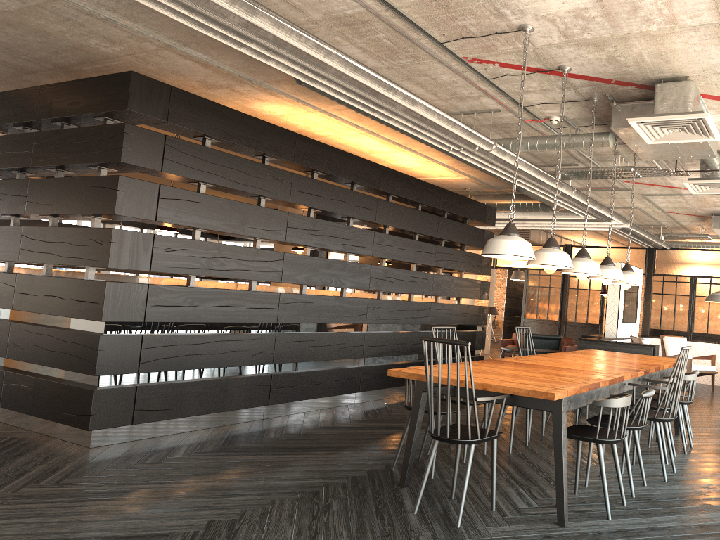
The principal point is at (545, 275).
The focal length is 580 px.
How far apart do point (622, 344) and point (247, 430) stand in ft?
16.8

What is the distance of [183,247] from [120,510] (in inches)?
88.1

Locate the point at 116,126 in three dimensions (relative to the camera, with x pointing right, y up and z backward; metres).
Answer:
(-3.15, 1.10, -4.29)

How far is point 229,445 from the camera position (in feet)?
14.9

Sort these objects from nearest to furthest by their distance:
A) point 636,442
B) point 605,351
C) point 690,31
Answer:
point 690,31
point 636,442
point 605,351

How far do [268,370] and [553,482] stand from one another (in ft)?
10.0

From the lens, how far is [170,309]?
4.61m

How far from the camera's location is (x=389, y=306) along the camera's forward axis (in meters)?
7.00

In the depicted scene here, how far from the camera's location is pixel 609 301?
9.92 m

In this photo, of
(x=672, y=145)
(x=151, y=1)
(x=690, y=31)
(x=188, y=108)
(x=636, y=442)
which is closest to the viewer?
(x=151, y=1)

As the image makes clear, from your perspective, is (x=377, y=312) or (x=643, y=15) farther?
(x=377, y=312)

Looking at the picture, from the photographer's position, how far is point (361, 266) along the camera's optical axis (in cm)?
652

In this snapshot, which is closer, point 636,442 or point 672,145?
point 636,442

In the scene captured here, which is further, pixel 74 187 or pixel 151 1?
pixel 74 187

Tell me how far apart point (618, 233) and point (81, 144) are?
8036mm

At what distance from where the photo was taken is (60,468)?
12.2 feet

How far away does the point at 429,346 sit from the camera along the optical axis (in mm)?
7759

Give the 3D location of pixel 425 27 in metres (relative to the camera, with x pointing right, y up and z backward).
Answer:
(-0.83, 1.70, -4.00)

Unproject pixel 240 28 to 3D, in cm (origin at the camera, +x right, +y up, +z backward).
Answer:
(-175, 141, -334)

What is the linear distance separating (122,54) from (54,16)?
0.64 m

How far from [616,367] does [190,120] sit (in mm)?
4010

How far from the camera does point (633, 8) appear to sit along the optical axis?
3.56m

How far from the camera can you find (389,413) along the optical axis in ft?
20.5
